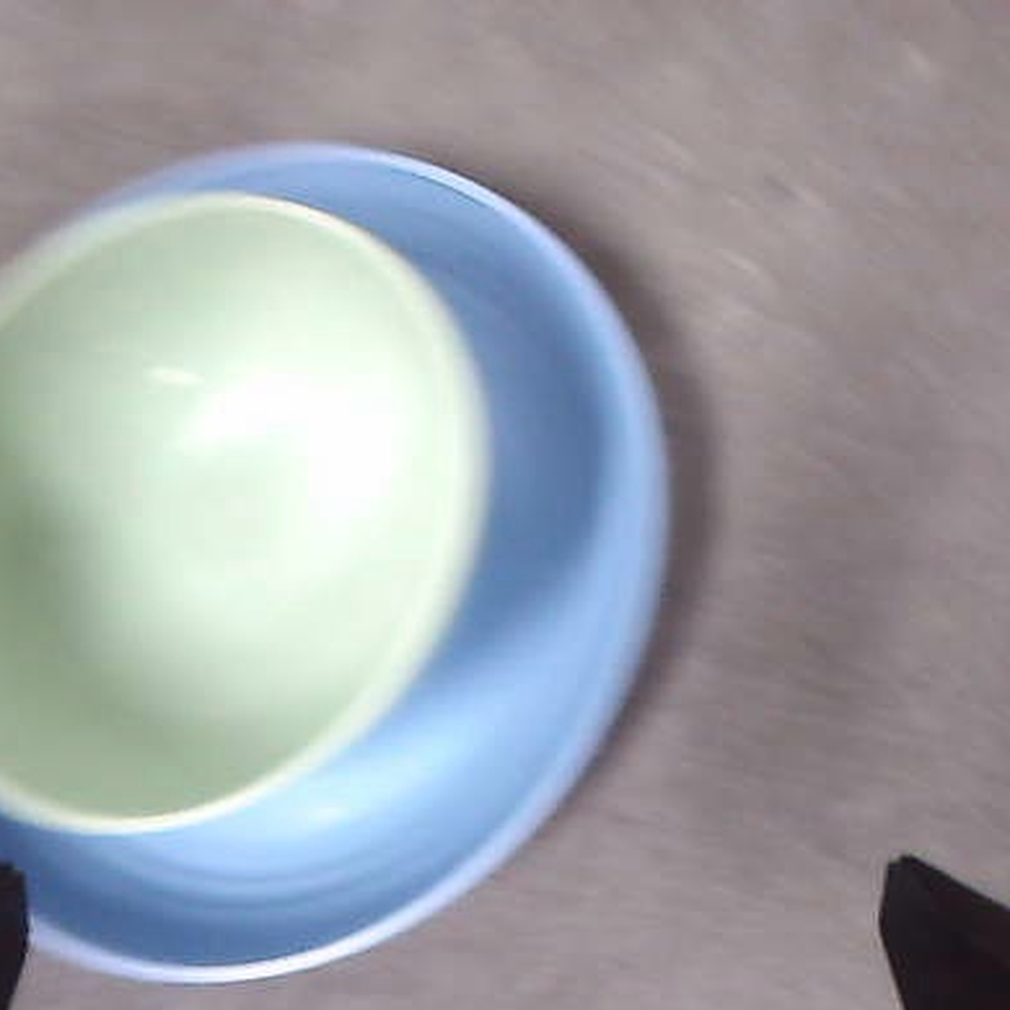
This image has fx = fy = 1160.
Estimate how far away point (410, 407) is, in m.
0.262
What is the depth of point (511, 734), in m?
0.272
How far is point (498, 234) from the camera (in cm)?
28.2
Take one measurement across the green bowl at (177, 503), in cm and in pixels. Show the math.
Real size ≈ 13.5 cm
Edge pixels: (172, 200), (172, 824)
Size in pixels = 824 - 200 = 624 px
